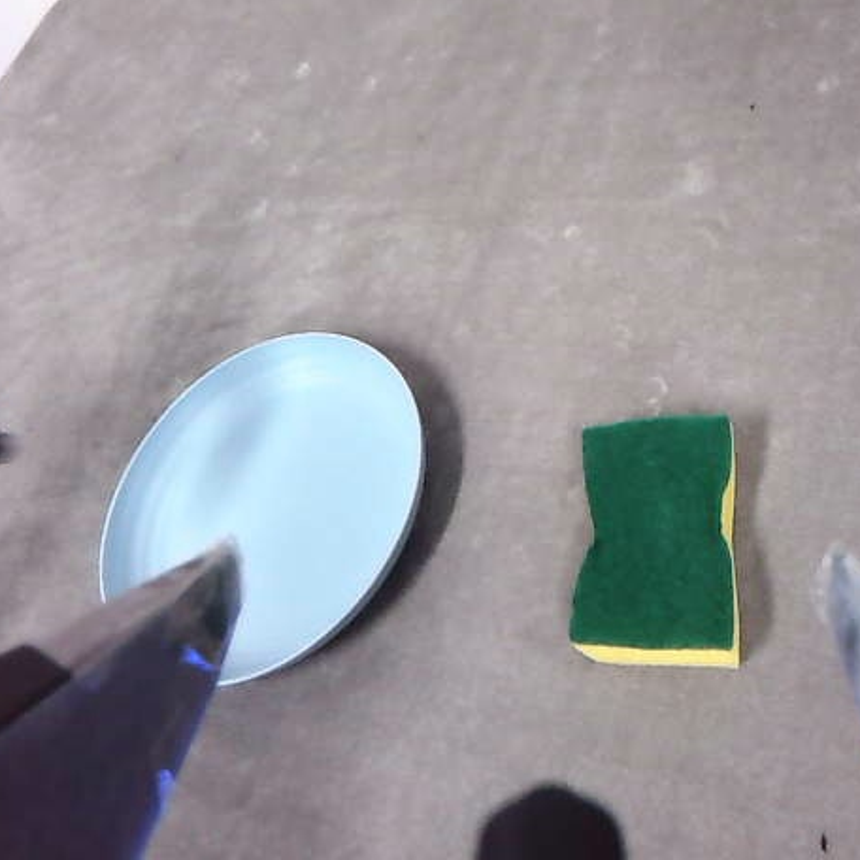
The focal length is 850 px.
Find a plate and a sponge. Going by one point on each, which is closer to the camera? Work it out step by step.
Plate: at (266, 502), depth ≈ 46.6 cm
Sponge: at (659, 540), depth ≈ 34.7 cm
Comparison: 34.7 < 46.6
Closer: sponge
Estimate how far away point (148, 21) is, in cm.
78.8
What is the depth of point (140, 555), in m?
0.468
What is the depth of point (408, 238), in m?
0.530
